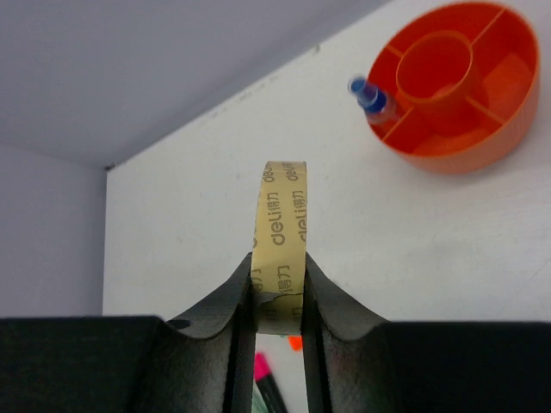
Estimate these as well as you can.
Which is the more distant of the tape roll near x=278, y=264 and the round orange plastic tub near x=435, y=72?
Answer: round orange plastic tub
